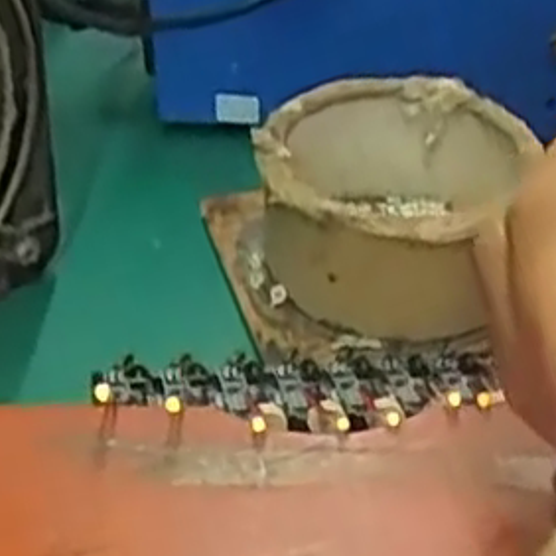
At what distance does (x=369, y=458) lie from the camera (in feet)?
0.921

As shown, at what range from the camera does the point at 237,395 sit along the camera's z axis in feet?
1.077

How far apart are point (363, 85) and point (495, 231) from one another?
179mm

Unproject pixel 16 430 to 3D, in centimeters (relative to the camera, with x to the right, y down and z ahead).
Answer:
(-6.0, 3.6, 28.4)

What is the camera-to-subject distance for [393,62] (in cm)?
43.3

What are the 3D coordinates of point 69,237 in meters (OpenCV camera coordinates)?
(-0.068, -0.012, 0.410)

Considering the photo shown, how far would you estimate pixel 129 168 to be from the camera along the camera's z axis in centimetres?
44.6

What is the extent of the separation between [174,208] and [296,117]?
0.063 meters

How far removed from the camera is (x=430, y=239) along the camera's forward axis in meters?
0.339

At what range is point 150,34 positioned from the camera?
1.398 ft

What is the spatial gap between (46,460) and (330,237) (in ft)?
0.369

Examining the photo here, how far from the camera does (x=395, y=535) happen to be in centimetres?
26.0

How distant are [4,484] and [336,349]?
0.119m

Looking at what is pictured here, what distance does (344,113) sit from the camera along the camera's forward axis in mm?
399

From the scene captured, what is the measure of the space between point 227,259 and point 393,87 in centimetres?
7.8

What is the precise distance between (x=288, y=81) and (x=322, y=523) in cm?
21.9

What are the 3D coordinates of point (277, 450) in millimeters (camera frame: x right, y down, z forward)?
(0, 41, 281)

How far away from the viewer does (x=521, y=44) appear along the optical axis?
427 mm
